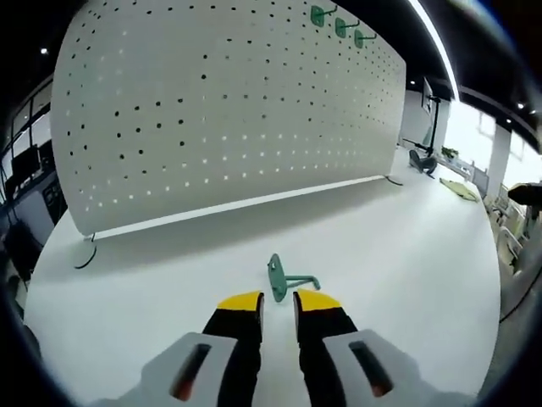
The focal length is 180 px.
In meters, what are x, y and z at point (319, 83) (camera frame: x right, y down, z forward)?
(0.067, -0.187, 0.217)

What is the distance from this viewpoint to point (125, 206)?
169 mm

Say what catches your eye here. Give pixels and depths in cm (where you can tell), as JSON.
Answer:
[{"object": "white perforated board", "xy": [229, 110], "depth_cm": 18.5}, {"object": "green hook", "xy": [288, 277]}]

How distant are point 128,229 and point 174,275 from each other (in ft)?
0.399

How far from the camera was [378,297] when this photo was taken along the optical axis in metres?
0.136

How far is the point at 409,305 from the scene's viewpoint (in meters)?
0.121

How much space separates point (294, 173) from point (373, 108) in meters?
0.237

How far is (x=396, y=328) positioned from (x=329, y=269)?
0.095 meters

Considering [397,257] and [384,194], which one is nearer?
[397,257]

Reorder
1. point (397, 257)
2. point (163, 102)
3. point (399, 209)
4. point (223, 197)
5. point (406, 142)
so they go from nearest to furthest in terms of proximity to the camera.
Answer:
point (163, 102), point (397, 257), point (223, 197), point (399, 209), point (406, 142)

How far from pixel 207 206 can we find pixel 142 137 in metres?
0.127

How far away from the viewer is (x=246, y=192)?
25.4cm

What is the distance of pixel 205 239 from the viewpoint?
0.637 ft

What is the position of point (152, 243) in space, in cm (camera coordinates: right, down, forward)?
(-14.7, 4.3, 17.5)

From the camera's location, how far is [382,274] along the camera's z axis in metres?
0.160

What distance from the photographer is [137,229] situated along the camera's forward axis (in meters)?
0.191

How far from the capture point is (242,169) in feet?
0.765

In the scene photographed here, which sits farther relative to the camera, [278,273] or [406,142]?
[406,142]
